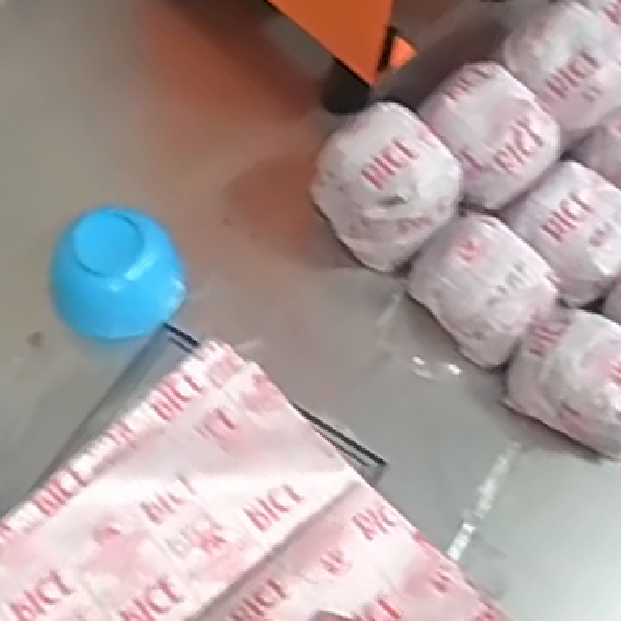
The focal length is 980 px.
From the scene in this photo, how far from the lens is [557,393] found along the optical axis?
59.4 cm

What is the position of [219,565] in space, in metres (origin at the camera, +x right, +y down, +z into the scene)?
(-0.054, 0.148, 0.575)

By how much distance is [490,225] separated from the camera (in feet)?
2.059

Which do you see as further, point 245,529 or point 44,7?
point 44,7

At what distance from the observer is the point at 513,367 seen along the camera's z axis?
2.043 ft

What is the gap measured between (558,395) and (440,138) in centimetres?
17.2

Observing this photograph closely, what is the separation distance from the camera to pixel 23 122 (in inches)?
29.32

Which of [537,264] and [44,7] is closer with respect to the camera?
[537,264]

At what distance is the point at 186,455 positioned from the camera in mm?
590

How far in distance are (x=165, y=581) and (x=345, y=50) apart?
1.205 feet

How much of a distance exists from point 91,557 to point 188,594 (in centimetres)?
6.0

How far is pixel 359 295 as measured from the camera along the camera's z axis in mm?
707

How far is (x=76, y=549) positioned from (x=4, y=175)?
32.5cm

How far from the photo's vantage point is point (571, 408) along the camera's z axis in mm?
591

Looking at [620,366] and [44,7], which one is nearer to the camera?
[620,366]

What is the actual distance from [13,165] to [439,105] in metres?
0.340

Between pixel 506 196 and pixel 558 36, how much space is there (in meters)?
0.109

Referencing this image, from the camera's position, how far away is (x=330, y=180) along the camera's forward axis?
0.631 m

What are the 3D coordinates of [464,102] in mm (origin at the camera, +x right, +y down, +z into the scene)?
(95, -130, 623)

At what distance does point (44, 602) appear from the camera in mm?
553

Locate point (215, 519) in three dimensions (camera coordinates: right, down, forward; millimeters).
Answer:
(-57, 124, 584)
